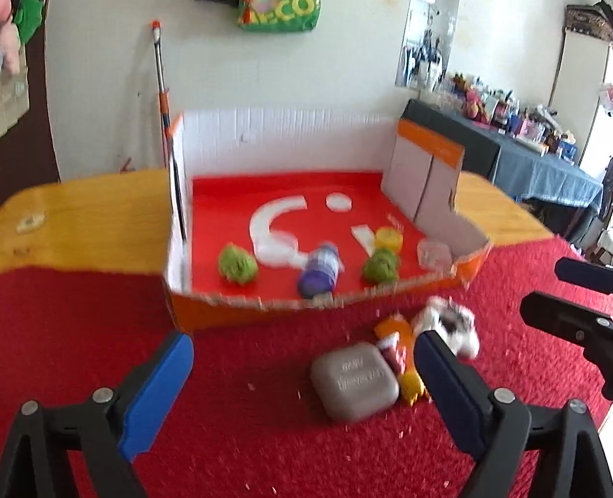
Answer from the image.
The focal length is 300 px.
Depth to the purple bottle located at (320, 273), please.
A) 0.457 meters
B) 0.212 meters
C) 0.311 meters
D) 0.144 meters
B)
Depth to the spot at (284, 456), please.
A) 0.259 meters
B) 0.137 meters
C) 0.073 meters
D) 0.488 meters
B)
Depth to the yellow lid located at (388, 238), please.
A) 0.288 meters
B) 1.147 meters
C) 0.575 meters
A)
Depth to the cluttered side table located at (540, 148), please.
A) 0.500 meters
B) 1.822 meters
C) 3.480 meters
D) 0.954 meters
D)
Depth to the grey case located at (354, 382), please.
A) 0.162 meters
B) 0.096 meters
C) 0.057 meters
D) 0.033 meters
A)
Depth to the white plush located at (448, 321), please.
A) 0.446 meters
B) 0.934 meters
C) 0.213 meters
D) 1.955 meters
C)
